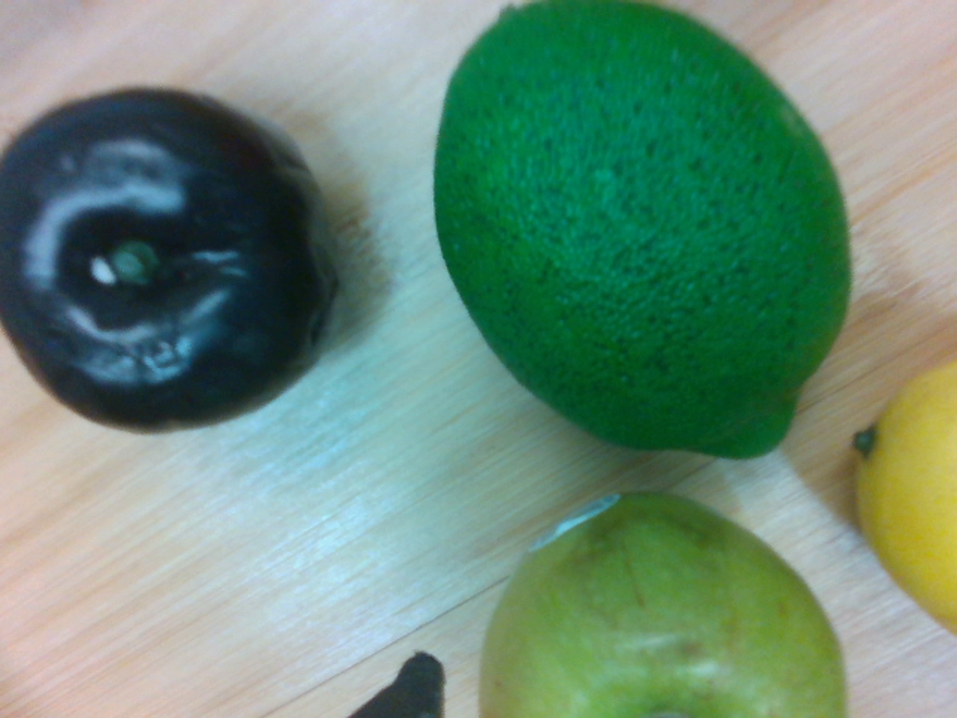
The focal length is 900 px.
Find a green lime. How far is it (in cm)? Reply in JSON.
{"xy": [643, 220], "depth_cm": 14.1}
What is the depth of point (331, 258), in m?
0.18
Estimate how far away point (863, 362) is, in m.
0.20
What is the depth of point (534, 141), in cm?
14.5
